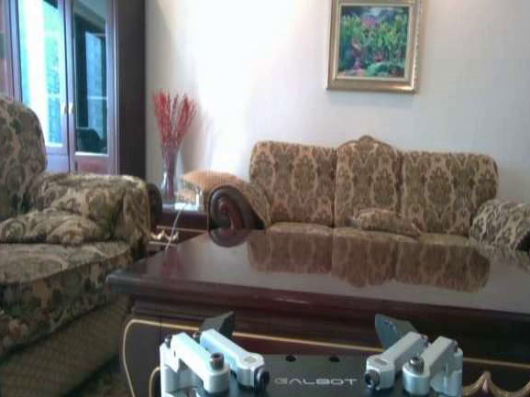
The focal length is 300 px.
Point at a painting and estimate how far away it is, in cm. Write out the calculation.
Location: (373, 34)
Edges: (330, 42), (417, 46)
Size in the image = √((417 - 330)² + (46 - 42)²) = 87 px
Actual size ≈ 77.7 cm
Distance = focal length × actual size / size in the image = 300 × 77.7 / 87 = 267.9 cm
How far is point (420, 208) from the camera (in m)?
2.399
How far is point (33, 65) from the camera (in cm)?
266.4
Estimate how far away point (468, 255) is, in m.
1.246
